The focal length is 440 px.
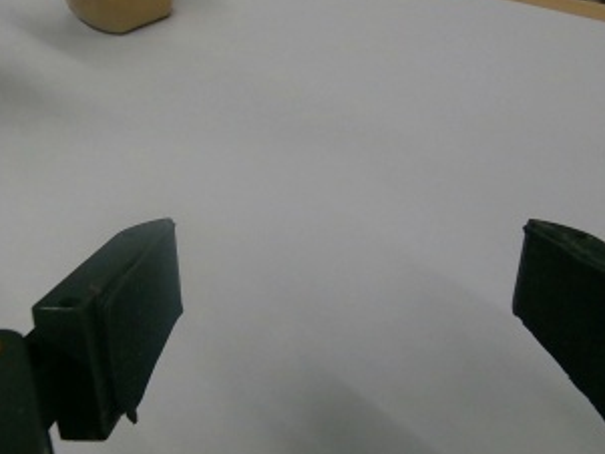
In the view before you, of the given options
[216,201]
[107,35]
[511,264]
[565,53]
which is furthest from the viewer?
[107,35]

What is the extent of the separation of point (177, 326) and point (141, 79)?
0.577 feet

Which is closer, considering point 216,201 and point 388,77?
point 216,201

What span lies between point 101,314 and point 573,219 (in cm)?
18.5

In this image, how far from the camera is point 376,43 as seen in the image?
290 millimetres

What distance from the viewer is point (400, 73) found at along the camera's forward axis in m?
0.263

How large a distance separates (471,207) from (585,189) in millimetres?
56

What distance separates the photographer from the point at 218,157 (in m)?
0.213

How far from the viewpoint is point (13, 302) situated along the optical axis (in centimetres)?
16.1

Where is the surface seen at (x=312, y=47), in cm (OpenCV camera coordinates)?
(0.7, -11.9, 28.8)

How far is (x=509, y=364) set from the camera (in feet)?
0.460

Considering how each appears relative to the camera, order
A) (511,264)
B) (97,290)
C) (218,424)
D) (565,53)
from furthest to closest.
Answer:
(565,53)
(511,264)
(218,424)
(97,290)

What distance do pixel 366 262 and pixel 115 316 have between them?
0.113m

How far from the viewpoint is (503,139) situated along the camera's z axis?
0.717 feet

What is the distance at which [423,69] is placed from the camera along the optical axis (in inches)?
10.48

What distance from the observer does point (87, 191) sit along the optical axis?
0.653ft

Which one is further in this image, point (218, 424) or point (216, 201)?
point (216, 201)

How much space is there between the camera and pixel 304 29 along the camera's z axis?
1.005 feet

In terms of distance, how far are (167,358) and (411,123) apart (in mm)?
164

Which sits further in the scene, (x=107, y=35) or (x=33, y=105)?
(x=107, y=35)

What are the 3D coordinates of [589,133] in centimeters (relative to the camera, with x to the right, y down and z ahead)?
(14.7, -4.8, 22.1)

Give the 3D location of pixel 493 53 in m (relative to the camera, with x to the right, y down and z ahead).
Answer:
(0.122, -0.112, 0.277)

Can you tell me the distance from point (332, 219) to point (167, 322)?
104 mm
